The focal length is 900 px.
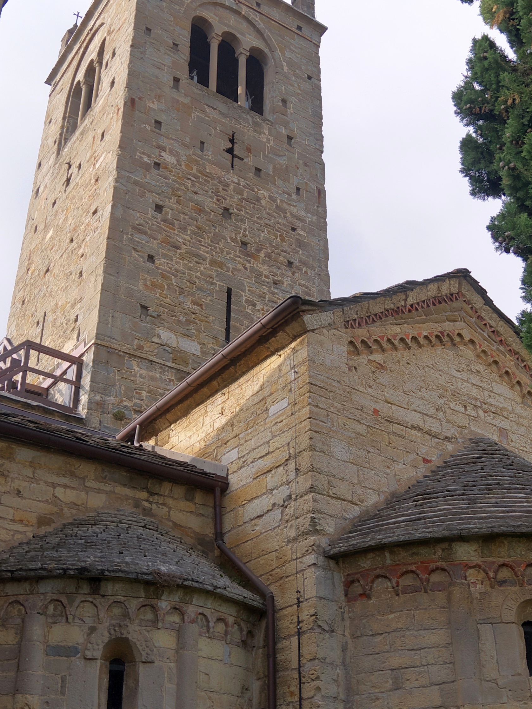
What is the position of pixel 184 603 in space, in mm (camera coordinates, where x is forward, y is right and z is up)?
(8704, -798, -2429)

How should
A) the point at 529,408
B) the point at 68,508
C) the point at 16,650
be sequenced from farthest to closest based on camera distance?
1. the point at 529,408
2. the point at 68,508
3. the point at 16,650

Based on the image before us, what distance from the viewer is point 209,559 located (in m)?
10.6

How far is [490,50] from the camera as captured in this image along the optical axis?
8291 millimetres

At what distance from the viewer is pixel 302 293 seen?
2068 centimetres

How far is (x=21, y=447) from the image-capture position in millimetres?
9659

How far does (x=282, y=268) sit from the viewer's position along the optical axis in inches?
813

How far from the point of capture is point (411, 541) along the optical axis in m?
9.02

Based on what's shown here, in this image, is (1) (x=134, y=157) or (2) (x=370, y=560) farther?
(1) (x=134, y=157)

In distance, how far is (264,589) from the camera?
31.6 ft

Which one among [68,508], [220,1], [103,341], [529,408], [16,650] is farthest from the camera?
[220,1]

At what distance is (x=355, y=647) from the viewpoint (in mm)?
9029

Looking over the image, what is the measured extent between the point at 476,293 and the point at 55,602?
24.6 ft

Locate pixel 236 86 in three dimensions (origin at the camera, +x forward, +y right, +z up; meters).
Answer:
(23.22, -0.76, 6.90)

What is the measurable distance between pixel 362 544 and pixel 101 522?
280 cm

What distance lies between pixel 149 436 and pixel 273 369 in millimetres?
3466

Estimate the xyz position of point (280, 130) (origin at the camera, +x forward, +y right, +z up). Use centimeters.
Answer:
(2271, 36, 564)

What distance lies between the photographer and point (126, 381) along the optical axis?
16766mm

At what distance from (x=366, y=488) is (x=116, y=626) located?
134 inches

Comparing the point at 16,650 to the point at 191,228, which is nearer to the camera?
the point at 16,650

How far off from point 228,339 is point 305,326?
803 cm

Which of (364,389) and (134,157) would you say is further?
(134,157)

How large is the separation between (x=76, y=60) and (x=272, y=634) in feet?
64.5
